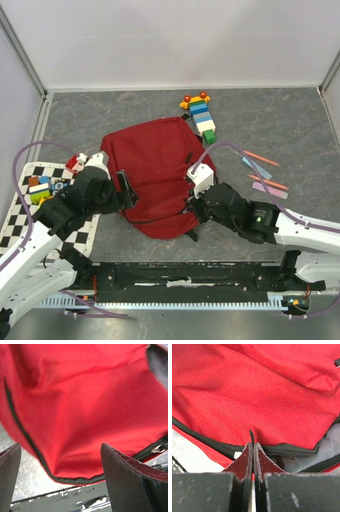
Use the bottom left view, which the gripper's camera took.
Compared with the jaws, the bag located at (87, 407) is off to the right.
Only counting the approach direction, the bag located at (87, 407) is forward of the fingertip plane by 9.2 cm.
